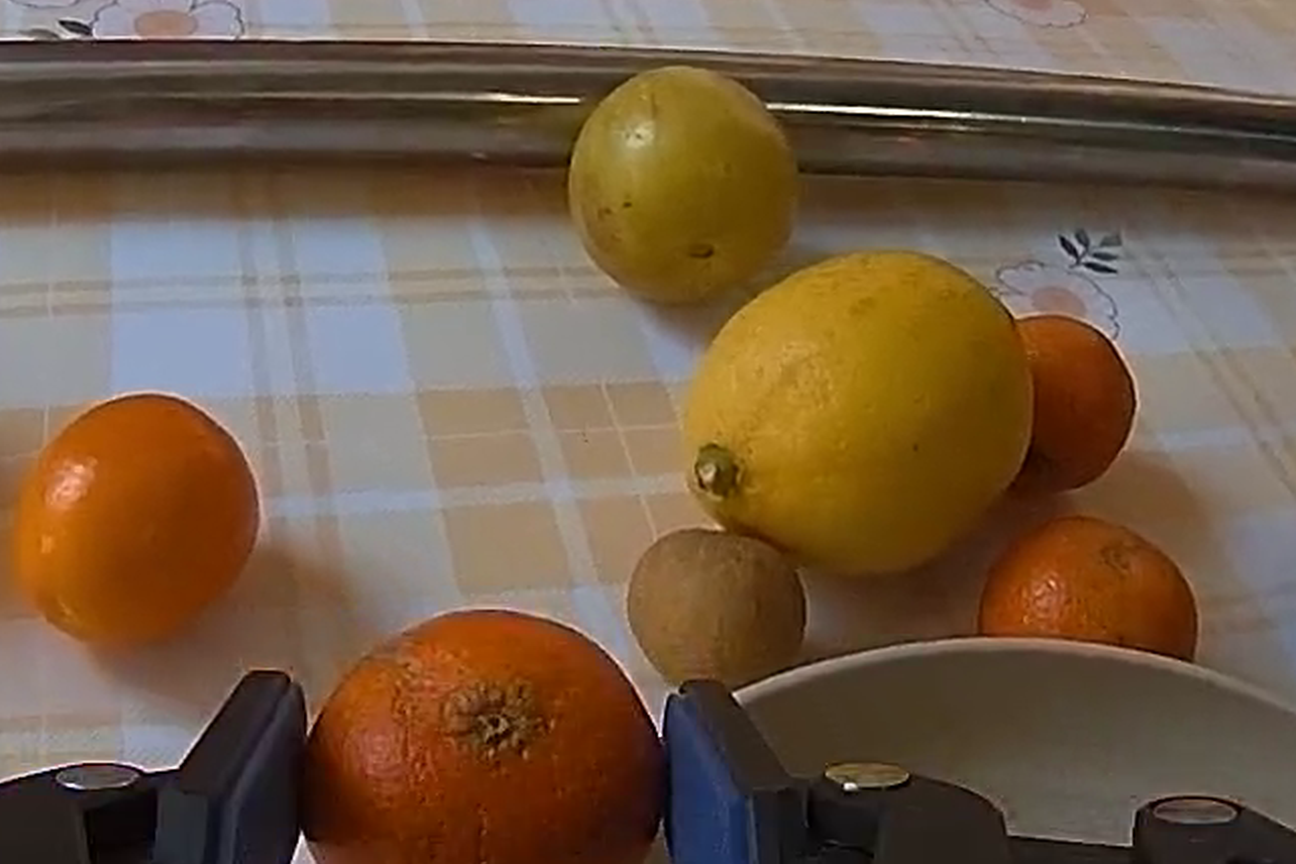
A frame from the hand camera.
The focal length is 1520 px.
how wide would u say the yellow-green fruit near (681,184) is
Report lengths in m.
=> 0.047 meters
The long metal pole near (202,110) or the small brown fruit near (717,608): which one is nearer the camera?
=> the small brown fruit
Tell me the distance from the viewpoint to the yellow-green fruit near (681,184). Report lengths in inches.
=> 11.4 inches
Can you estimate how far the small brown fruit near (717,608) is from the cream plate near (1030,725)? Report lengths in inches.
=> 2.1 inches
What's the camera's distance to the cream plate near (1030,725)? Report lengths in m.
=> 0.216 meters
